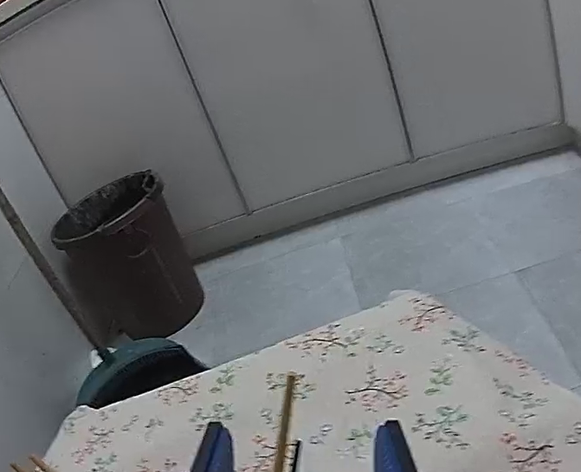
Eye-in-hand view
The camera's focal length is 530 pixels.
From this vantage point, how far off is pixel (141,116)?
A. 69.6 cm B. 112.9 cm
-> B. 112.9 cm
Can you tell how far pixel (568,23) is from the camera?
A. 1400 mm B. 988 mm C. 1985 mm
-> B. 988 mm
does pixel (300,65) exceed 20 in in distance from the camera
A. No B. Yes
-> B. Yes
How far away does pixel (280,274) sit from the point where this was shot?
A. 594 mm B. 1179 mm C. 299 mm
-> B. 1179 mm
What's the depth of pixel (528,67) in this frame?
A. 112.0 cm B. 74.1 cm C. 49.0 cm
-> A. 112.0 cm
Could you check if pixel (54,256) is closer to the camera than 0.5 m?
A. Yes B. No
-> B. No
